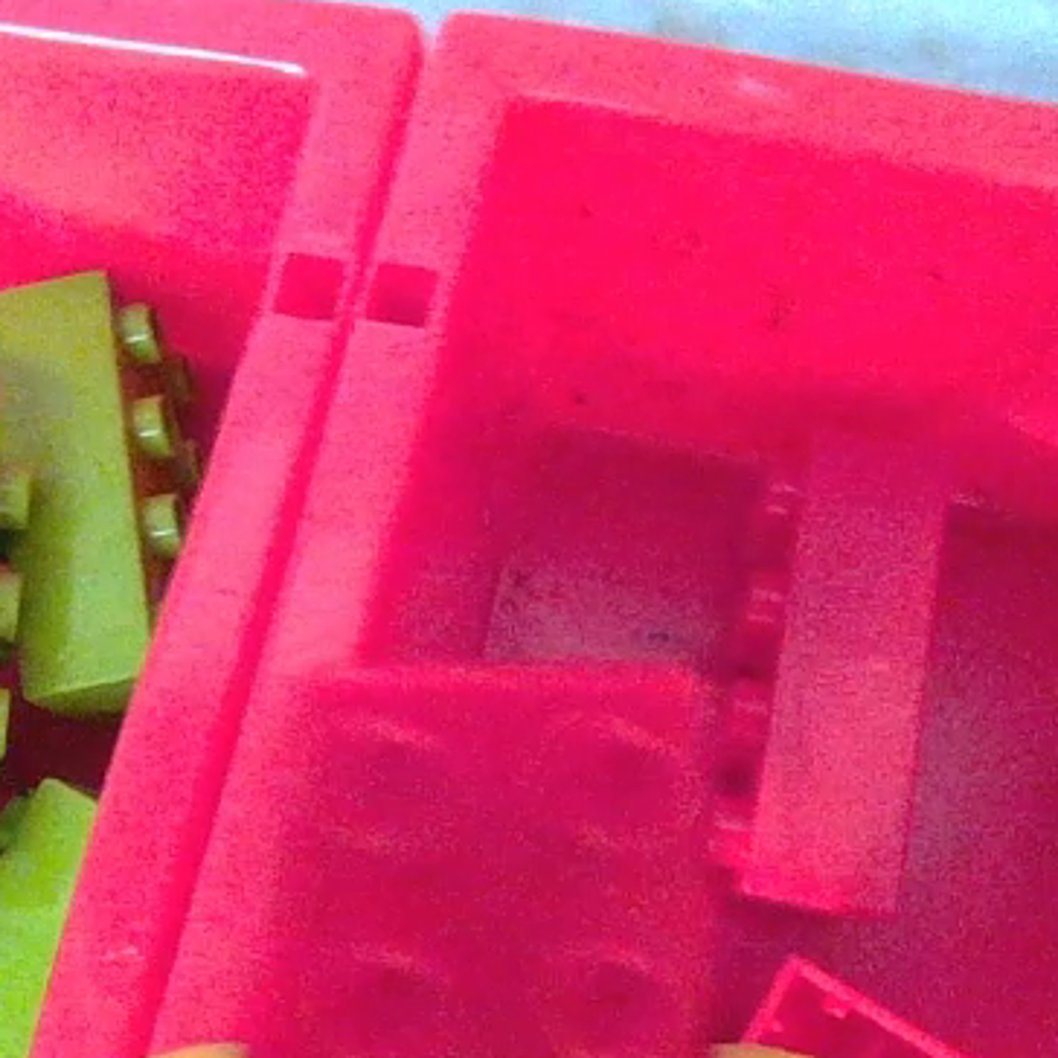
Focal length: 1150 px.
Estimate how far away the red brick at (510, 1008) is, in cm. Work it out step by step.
Actual size ≈ 3.3 cm
Edges: (257, 1012), (702, 1005)
Apparent size = √((702 − 257)² + (1012 − 1005)²) = 445 px
Depth = focal length × actual size ÷ apparent size = 1150 × 3.3 ÷ 445 = 8.5 cm
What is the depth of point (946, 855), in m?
0.171
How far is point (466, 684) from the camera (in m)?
0.090
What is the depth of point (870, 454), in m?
0.156
